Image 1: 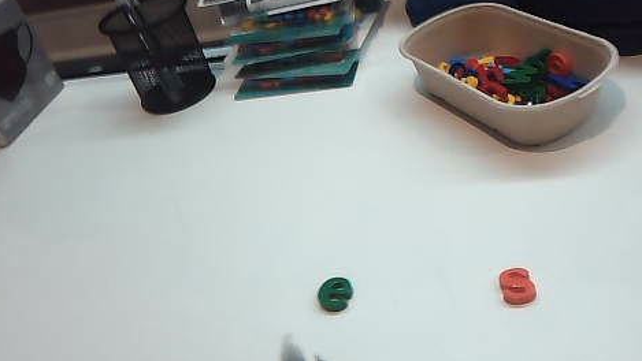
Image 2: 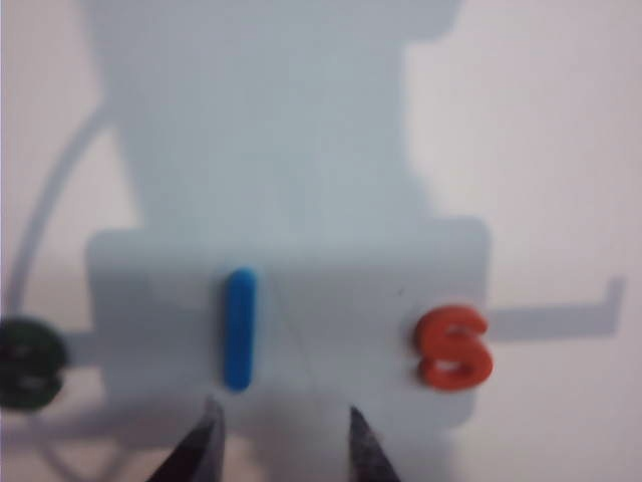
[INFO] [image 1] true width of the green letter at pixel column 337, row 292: 2.3 cm
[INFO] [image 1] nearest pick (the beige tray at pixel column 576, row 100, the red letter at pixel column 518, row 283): the red letter
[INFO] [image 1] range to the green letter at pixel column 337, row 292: 40.2 cm
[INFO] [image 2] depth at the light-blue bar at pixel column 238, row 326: 11.9 cm
